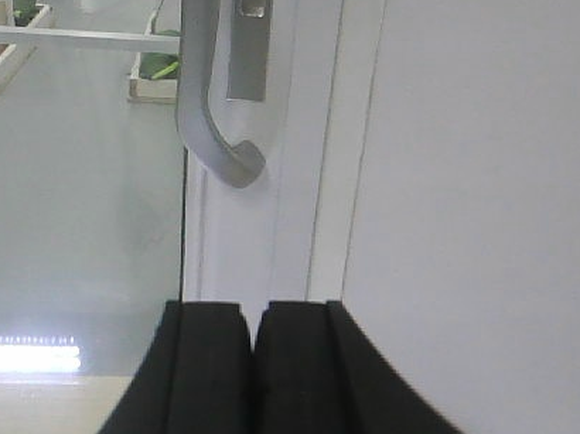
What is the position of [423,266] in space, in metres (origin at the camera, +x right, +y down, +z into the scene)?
(0.113, 0.041, 0.609)

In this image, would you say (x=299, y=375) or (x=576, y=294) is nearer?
(x=299, y=375)

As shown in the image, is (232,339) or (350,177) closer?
(232,339)

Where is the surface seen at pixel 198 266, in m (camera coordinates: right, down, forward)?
(-0.076, 0.041, 0.585)

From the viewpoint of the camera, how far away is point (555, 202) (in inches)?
23.64

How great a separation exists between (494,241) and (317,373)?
0.522 meters

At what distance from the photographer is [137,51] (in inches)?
21.50

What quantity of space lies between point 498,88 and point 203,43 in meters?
0.228

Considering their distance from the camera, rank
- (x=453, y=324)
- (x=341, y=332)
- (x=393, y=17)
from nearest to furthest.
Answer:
(x=341, y=332) → (x=393, y=17) → (x=453, y=324)

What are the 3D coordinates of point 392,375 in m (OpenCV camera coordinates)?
(0.014, 0.021, 0.097)

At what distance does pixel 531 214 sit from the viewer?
1.943 ft

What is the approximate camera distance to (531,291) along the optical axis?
0.643 m

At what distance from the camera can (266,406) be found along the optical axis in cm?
9.2

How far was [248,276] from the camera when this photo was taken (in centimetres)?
59.6

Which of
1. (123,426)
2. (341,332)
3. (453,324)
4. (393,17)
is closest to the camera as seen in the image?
(123,426)

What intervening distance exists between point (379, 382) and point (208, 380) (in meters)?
0.022

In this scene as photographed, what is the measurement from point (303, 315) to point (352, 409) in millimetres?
24

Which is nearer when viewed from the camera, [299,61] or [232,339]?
[232,339]

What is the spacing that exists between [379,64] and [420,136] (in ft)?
0.229

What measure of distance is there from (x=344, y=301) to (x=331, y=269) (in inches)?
1.54

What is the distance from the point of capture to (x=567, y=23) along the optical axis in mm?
519

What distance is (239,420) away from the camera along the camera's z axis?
0.088 meters

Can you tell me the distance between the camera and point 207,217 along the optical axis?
564 mm
